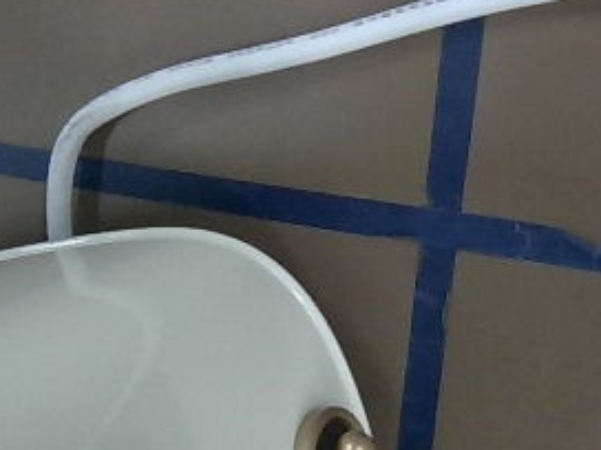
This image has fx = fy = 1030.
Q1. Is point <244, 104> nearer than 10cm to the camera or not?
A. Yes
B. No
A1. B. No

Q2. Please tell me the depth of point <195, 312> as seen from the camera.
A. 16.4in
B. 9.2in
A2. B. 9.2in

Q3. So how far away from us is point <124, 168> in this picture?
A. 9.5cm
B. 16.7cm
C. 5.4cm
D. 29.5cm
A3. D. 29.5cm

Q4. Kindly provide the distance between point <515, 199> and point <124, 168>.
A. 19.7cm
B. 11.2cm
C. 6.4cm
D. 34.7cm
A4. B. 11.2cm

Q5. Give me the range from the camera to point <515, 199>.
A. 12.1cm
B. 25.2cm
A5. B. 25.2cm

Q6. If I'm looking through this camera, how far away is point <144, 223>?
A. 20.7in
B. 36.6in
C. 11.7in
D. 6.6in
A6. C. 11.7in

